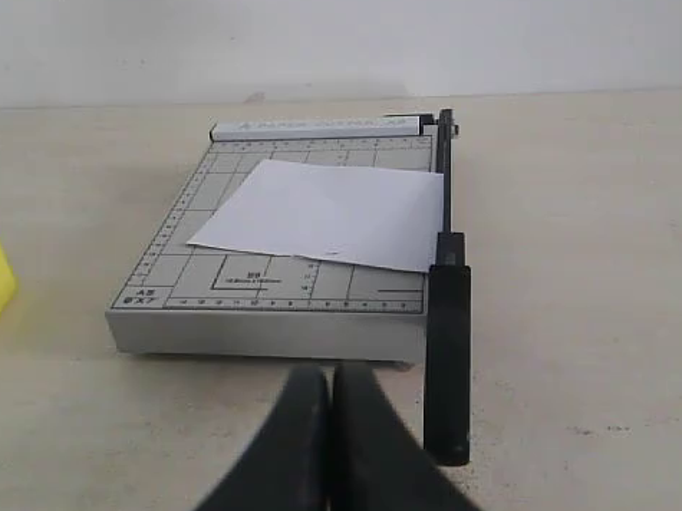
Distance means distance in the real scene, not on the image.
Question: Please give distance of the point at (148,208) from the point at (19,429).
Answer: 218 millimetres

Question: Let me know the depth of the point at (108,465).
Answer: 355 millimetres

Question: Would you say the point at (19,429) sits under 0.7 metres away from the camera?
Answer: yes

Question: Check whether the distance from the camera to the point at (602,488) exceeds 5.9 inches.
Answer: yes

